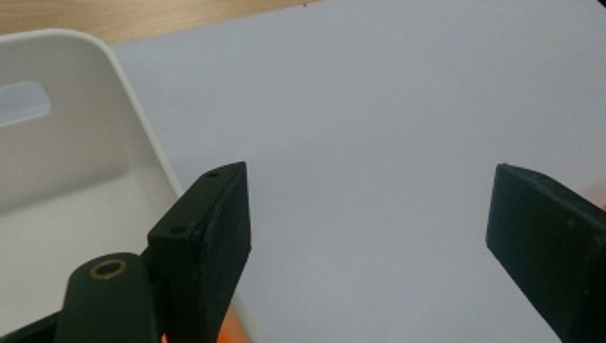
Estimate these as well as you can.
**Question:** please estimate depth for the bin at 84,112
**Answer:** Roughly 20 cm.

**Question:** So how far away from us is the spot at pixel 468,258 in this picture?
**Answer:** Estimated at 26 cm.

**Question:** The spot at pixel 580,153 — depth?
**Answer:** Close to 33 cm.

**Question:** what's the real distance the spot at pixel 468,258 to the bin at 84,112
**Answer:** My estimate is 24 cm.

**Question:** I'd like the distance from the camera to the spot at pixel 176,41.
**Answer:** I'd estimate 31 cm.

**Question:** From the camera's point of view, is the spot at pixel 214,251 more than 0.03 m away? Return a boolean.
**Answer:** true

